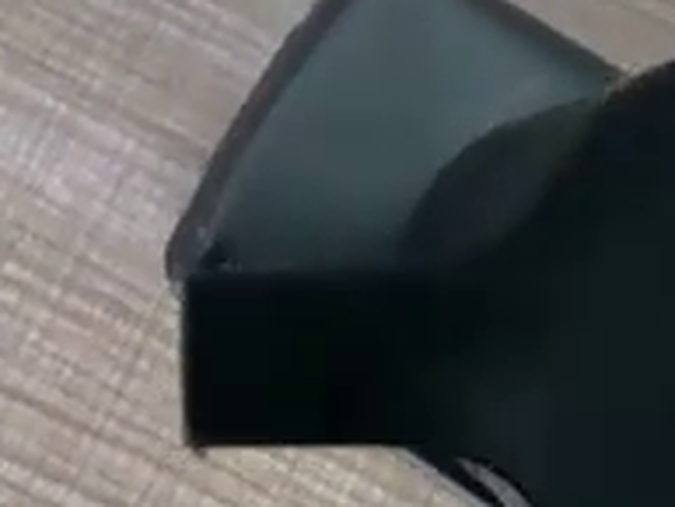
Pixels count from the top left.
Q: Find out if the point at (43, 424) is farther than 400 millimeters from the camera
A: No.
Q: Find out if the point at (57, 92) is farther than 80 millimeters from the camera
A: Yes.
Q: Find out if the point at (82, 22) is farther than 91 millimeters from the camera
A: Yes.
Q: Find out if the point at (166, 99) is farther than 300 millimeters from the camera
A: No.
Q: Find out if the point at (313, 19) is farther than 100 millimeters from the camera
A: Yes.
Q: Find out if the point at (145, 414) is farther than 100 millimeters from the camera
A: Yes.
